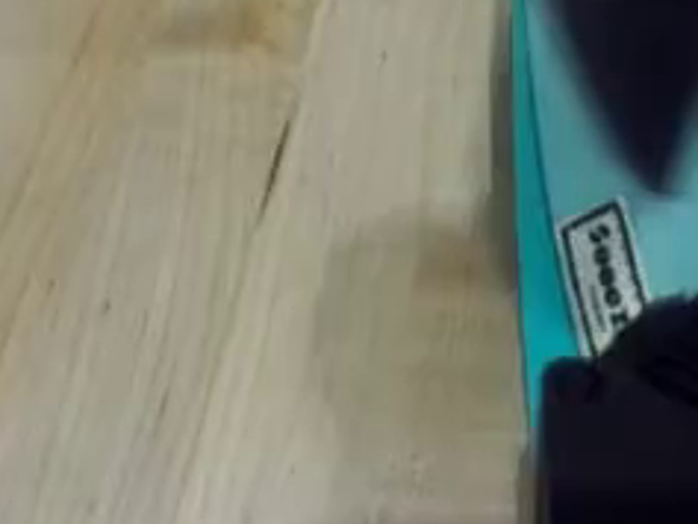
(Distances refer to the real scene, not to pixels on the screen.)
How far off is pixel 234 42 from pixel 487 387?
12.7 centimetres

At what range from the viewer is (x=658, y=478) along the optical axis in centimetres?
13.9

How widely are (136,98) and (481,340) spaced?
0.400ft

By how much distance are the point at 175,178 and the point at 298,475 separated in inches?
3.57

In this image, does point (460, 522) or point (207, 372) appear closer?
point (460, 522)

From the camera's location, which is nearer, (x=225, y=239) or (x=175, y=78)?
(x=225, y=239)

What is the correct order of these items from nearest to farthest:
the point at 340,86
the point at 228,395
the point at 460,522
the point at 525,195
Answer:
the point at 525,195 → the point at 460,522 → the point at 228,395 → the point at 340,86

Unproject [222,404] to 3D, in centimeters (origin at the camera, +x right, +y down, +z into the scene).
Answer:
(-3.1, 3.6, 28.0)

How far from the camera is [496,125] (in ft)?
0.973

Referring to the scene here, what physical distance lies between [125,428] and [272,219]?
6.5 cm

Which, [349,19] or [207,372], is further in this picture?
[349,19]

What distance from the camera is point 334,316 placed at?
0.284 m

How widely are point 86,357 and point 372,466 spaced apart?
0.080 meters

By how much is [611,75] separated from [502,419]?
0.147 meters

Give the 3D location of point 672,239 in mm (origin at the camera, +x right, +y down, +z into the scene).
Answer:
(61, -4, 195)

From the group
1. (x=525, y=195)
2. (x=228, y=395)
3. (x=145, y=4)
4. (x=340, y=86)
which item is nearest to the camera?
(x=525, y=195)

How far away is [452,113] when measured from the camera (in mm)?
300

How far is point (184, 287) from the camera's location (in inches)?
11.57

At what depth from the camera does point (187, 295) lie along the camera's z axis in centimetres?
29.3

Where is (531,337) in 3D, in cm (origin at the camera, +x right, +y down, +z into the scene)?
(3.9, 1.6, 22.6)

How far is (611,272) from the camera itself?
0.689 ft

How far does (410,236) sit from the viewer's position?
289mm

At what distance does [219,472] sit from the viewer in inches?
10.80
